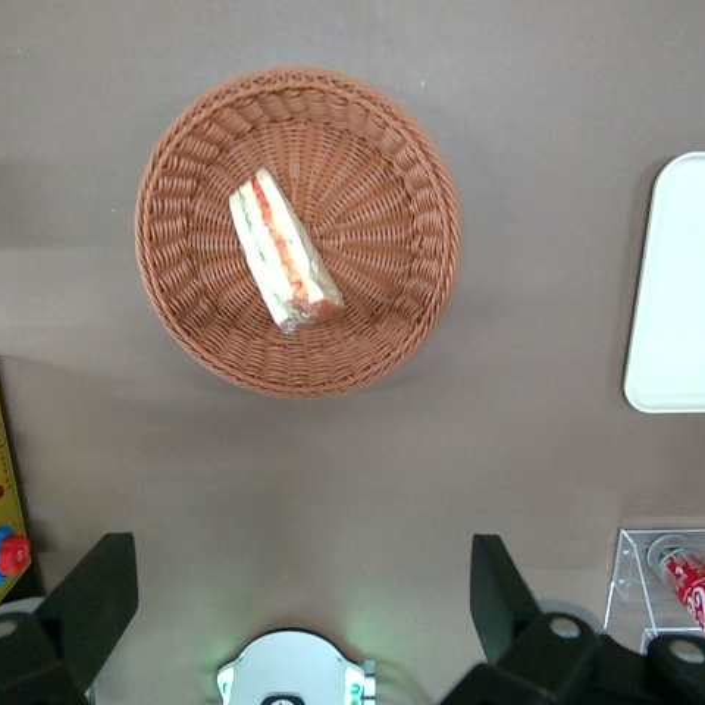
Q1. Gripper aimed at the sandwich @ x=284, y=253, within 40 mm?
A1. no

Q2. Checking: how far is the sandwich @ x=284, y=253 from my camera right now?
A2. 471 mm

